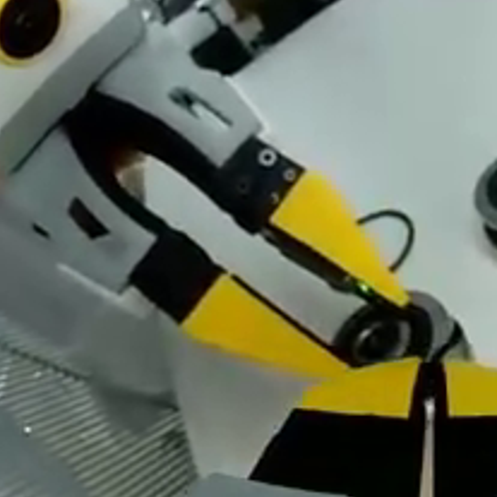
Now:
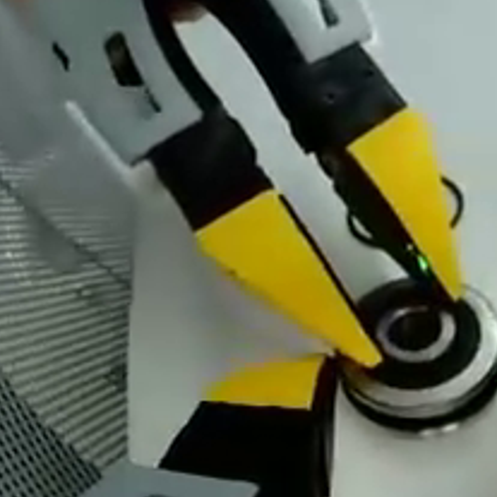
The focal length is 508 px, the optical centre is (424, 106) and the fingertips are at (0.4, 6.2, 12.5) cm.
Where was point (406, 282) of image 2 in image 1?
[367, 307]
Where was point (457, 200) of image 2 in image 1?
[405, 223]
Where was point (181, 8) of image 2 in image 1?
[122, 158]
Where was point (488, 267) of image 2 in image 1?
[436, 267]
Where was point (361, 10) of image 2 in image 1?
[248, 109]
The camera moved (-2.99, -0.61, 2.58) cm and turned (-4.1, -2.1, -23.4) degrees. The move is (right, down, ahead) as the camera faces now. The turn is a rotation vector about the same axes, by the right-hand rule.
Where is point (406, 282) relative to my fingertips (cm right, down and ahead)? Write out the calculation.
Match in image 1: (367, 307)
Lens distortion: too large to triangulate
Depth ≈ 13.1 cm
Right of the camera ≈ -0.5 cm
Down from the camera ≈ 4.7 cm
Offset = (right, down, depth) − fingertips = (-0.5, 4.7, 13.1) − (0.4, 6.2, 12.5) = (-0.9, -1.5, 0.6) cm
Between the fingers? maybe
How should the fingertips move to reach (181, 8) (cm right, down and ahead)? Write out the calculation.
Match in image 1: (122, 158)
Lens distortion: too large to triangulate
Depth ≈ 13.2 cm
Right of the camera ≈ -7.0 cm
Down from the camera ≈ -2.8 cm
Offset = (right, down, depth) − fingertips = (-7.0, -2.8, 13.2) − (0.4, 6.2, 12.5) = (-7.4, -9.0, 0.7) cm
Between the fingers? no
